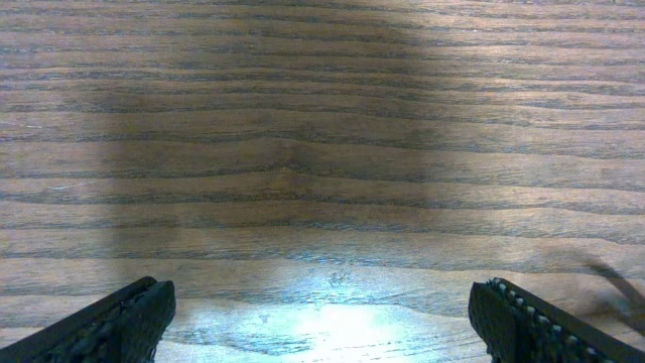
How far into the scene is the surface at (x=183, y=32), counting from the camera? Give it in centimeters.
11.6 centimeters.
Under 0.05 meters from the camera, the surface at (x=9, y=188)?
No.
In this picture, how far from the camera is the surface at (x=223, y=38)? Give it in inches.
4.6 inches.
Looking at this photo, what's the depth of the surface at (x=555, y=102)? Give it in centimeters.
13.2 centimeters.
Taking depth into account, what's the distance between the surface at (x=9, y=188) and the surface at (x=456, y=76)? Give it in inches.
6.5 inches.
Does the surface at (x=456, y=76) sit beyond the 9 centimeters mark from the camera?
Yes.
